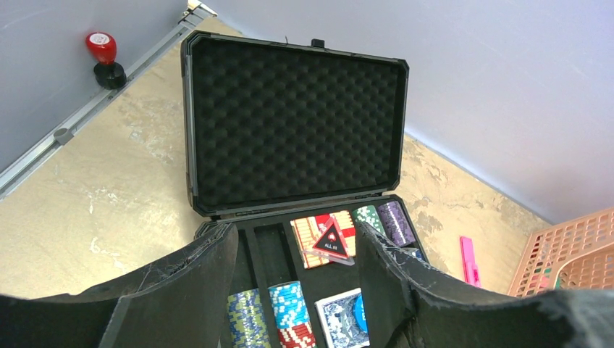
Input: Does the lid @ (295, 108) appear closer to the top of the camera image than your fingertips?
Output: Yes.
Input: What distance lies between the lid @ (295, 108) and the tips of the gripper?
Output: ~306 millimeters.
